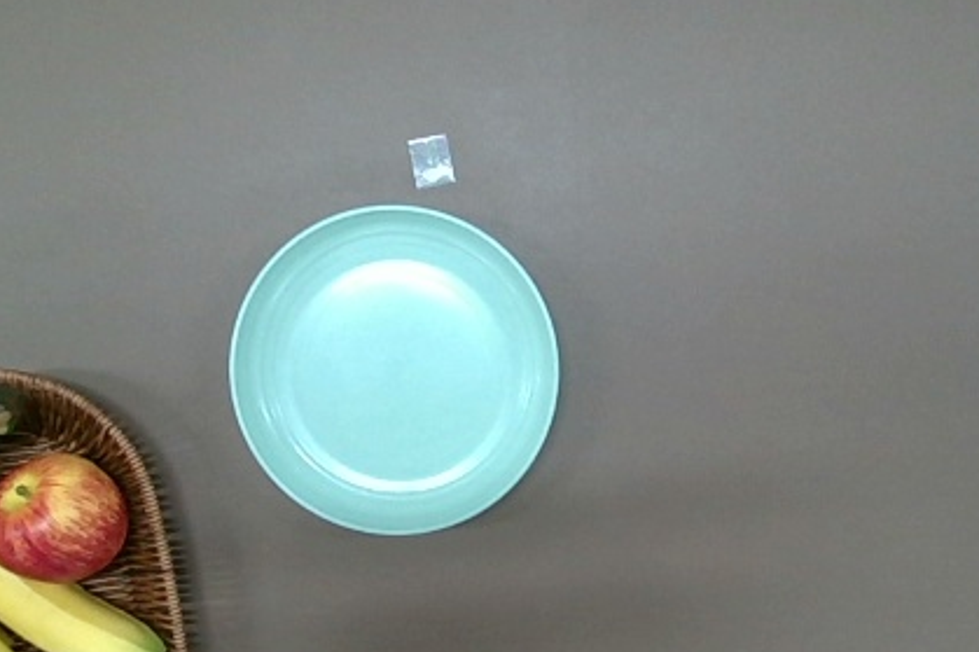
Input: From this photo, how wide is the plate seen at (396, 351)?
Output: approximately 20 cm
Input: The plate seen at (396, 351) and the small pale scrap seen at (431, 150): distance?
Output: approximately 12 cm
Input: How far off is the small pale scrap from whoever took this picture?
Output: approximately 55 cm
